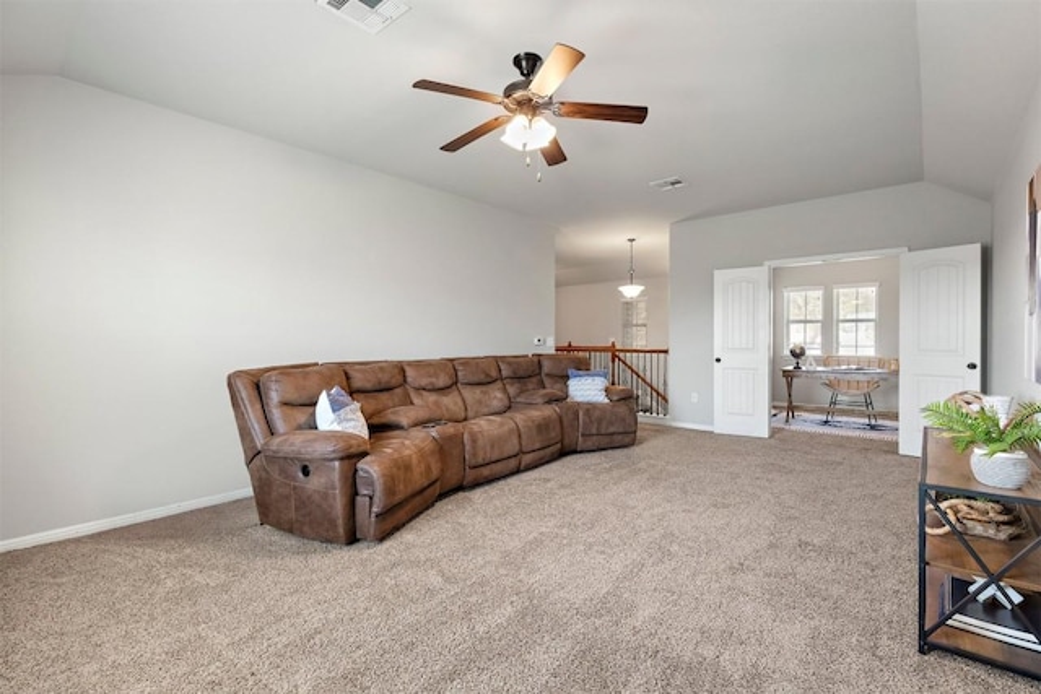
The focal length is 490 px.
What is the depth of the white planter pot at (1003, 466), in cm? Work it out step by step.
Opposite edges: (969, 467), (1030, 471)
Real size: about 19.6 cm
Size in the image = sqrt((1030 - 969)^2 + (471 - 467)^2) = 61 px
Depth = focal length * real size / size in the image = 490 * 19.6 / 61 = 157.4 cm
